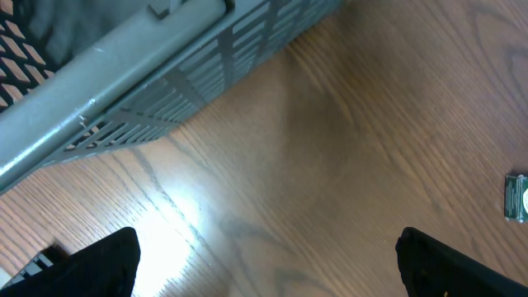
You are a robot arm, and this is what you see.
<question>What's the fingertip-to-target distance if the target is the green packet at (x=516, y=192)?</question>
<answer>17.6 in</answer>
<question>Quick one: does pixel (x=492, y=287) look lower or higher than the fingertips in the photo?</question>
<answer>lower</answer>
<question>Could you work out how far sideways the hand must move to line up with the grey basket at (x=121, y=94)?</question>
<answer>left by 2.5 in</answer>
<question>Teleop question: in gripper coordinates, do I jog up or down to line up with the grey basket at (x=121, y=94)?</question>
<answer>up</answer>
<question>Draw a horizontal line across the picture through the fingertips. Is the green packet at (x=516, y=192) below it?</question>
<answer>no</answer>
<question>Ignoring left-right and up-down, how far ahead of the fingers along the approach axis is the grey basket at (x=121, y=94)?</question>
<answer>1.9 in</answer>
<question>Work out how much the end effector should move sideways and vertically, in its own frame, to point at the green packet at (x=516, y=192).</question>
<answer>right by 13.7 in, then down by 5.7 in</answer>
